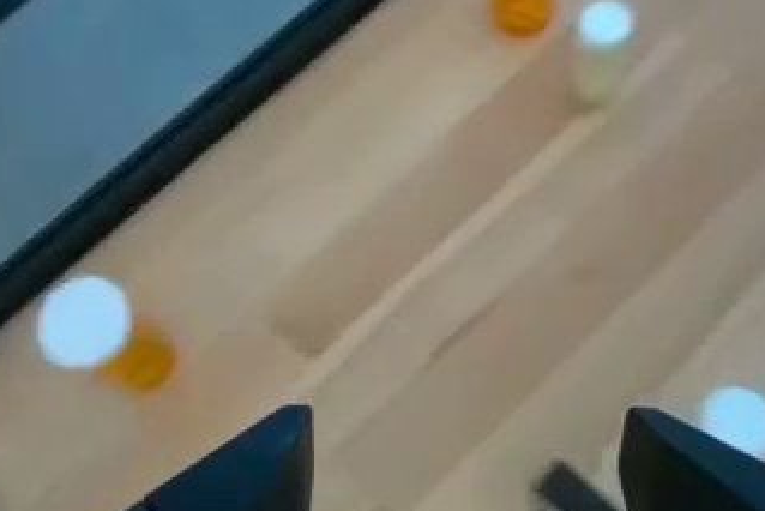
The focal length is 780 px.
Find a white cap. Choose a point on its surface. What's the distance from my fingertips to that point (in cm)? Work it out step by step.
Where the fingertips would meet: pixel (470, 449), depth ≈ 11.0 cm
White cap: pixel (85, 310), depth ≈ 37.1 cm
Forward = object depth − fingertip depth = 37.1 − 11.0 = 26.1 cm
Right of the fingertips ≈ -16.0 cm
Down from the fingertips ≈ -2.1 cm
Straight-line distance = √(forward² + right² + down²) = √(26.1² + (-16.0)² + (-2.1)²) = 30.7 cm
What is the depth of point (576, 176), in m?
0.433
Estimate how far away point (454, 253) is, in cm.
42.8
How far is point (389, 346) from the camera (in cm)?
41.5
